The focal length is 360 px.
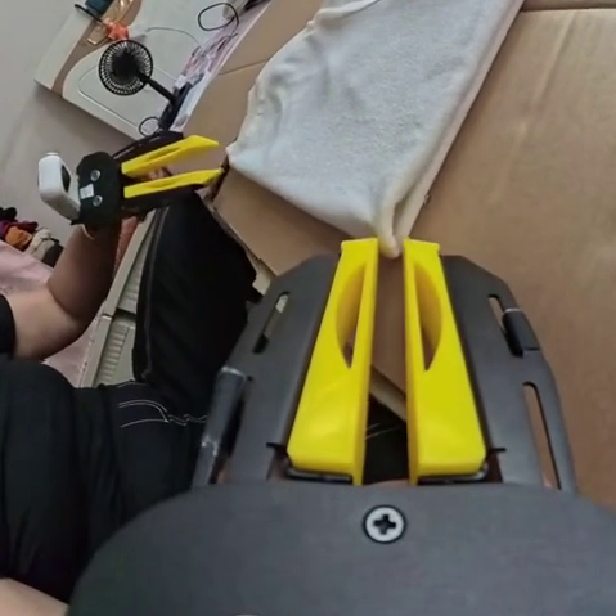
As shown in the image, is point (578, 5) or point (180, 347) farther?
point (180, 347)

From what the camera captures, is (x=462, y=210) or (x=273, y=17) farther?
(x=273, y=17)

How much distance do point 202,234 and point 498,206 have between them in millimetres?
711

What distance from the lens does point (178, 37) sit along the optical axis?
1319mm

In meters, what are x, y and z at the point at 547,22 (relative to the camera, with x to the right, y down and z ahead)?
(0.167, -0.206, 0.166)

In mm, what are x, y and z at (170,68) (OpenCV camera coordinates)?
(-691, -1046, 1381)

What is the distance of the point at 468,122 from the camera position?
209mm

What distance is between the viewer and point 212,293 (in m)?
0.79

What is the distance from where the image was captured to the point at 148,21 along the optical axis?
4.087ft

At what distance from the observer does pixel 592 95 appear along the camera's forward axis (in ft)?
0.45

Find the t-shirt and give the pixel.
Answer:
(383, 58)

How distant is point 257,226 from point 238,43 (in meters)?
1.03

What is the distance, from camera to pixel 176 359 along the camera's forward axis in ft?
2.42

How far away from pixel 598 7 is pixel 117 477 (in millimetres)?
746

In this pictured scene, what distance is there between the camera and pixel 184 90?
1.24 meters

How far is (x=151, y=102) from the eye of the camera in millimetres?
1446

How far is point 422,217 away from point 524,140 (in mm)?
83

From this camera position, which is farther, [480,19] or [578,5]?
[480,19]
